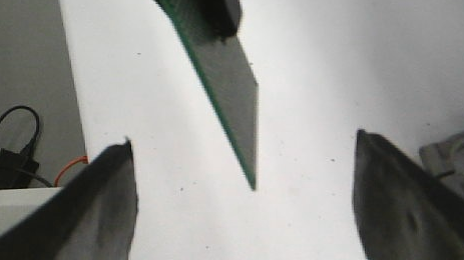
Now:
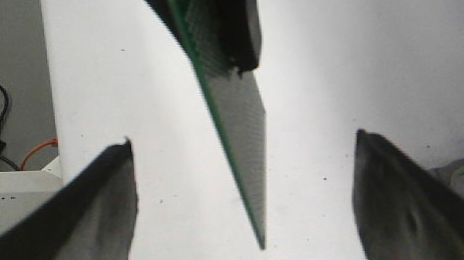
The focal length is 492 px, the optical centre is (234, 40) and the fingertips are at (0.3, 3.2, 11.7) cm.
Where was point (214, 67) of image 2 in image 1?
[198, 34]
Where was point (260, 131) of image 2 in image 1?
[251, 99]
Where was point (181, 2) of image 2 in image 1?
out of view
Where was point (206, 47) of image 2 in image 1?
[188, 14]
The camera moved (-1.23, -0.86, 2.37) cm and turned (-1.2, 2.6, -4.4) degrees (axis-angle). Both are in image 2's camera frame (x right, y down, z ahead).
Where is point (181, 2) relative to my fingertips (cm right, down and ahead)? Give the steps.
Match in image 1: out of view, so can't triangulate
Depth ≈ 10.5 cm
Right of the camera = (x - centre x) * depth / focal length = (181 - 234) * 10.5 / 492 = -1.1 cm
Down from the camera = (y - centre y) * depth / focal length = (2 - 40) * 10.5 / 492 = -0.8 cm
From the fingertips = (right, down, depth) - fingertips = (-1.1, -0.8, 10.5) - (0.3, 3.2, 11.7) = (-1.4, -4.0, -1.2) cm
Would closing now pinch that exact spot? no
